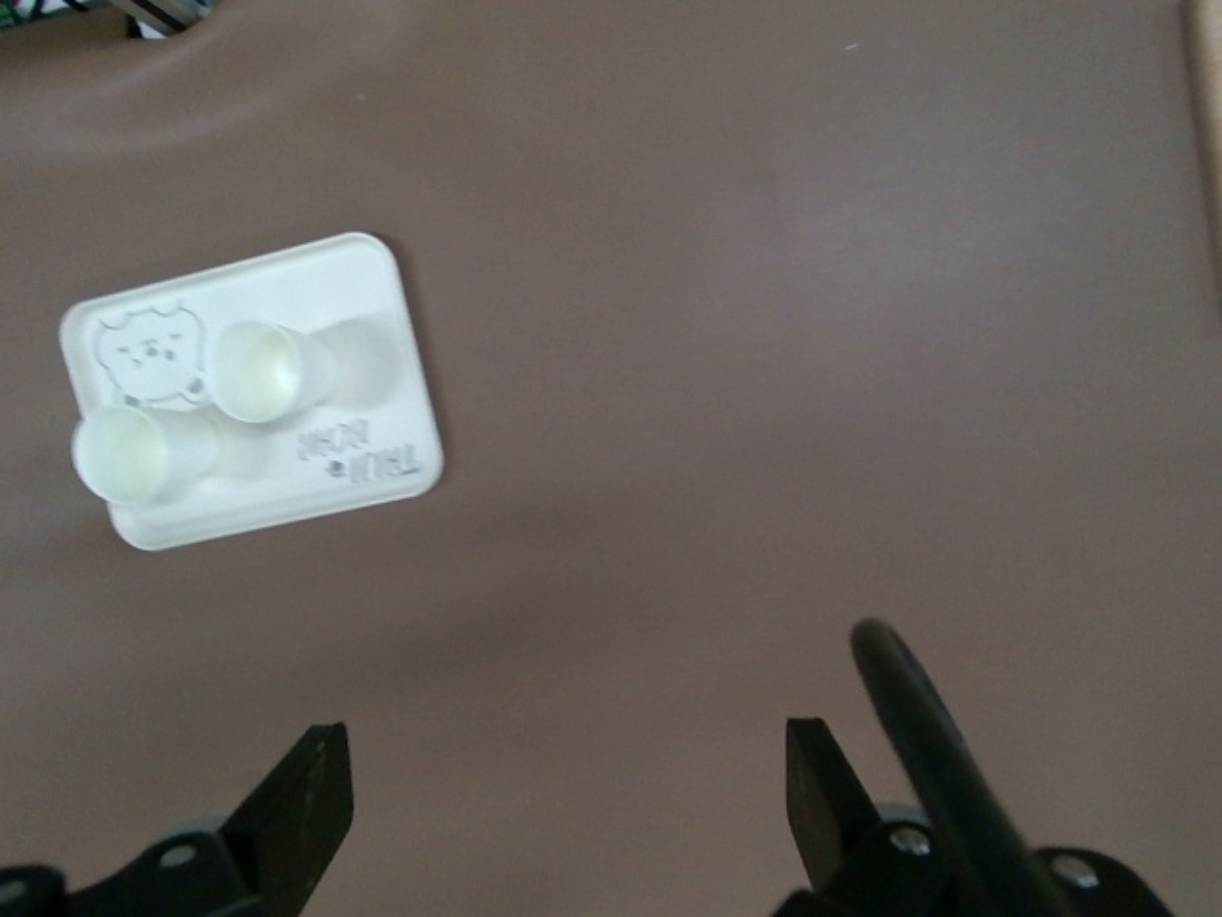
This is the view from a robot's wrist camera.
Would you say the tray is wider than 410 millimeters? Return a boolean. -> false
In this picture, how far from the camera is the tray? No need to be exact. -> 609 millimeters
